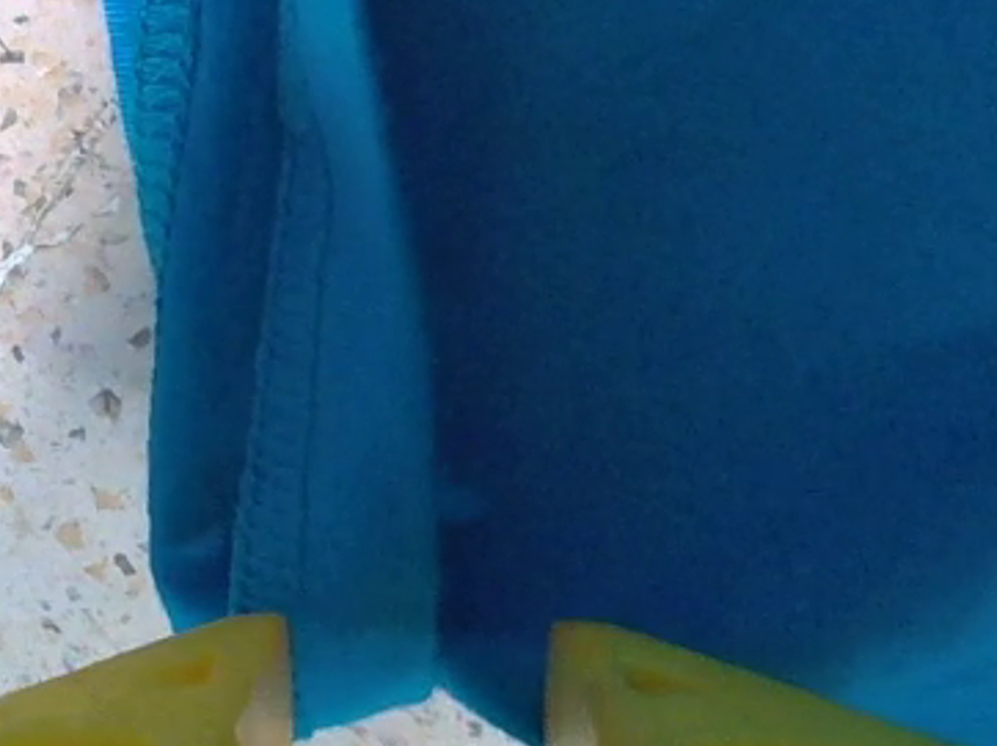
does the gripper's pointing line pass within 1 inch of the blue cloth at 703,64
1: Yes
2: No
2
How far in front of the end effector tip, along its axis, is the blue cloth at 703,64?
1: 2 inches
2: 1 inch
2
